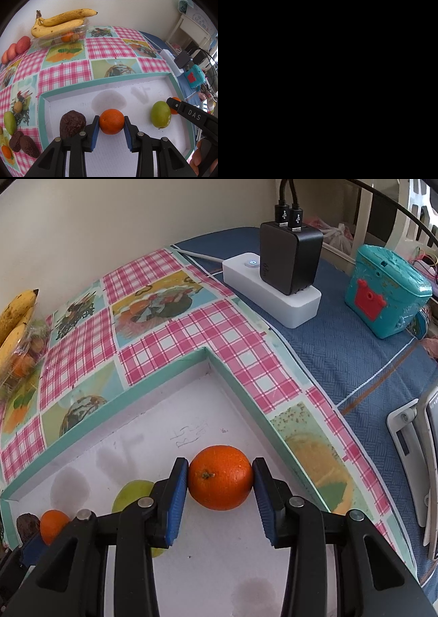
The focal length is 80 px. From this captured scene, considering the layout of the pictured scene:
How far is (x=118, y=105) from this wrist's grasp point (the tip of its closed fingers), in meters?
0.027

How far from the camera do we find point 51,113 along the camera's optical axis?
11.7 cm

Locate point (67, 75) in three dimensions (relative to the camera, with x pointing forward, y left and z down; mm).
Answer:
(148, 87, -41)

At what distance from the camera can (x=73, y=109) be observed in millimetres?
127

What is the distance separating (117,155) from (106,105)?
86 mm

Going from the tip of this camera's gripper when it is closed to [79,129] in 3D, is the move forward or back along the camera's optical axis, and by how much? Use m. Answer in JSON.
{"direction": "back", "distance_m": 0.036}

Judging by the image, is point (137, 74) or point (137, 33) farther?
point (137, 33)

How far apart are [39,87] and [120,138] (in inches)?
7.39

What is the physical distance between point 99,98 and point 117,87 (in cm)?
4.1

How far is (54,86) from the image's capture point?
5.39 inches

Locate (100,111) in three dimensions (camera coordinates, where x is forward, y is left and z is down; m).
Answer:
(0.135, 0.017, 0.025)

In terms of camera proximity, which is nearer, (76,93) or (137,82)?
(76,93)

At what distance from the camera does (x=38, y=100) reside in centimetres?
12.0

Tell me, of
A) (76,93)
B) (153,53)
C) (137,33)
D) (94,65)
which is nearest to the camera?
(76,93)

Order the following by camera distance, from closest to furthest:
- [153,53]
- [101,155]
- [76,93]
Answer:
[101,155], [76,93], [153,53]

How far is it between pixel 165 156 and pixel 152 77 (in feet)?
0.541

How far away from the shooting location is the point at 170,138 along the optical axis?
0.438ft

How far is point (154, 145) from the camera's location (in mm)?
61

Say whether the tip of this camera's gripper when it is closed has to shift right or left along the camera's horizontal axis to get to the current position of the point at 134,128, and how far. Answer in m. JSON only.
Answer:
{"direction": "right", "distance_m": 0.027}

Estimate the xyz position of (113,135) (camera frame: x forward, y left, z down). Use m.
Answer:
(0.123, -0.006, 0.063)

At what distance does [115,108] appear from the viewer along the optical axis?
0.465ft

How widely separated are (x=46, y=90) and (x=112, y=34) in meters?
0.279

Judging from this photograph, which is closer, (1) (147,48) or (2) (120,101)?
(2) (120,101)

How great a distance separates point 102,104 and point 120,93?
0.127 feet

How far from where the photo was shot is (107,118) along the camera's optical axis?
10.0cm

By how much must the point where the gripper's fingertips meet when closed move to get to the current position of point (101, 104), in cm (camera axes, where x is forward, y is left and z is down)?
(1.0, 1.5, -2.0)

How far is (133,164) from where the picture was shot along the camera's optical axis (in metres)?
0.105
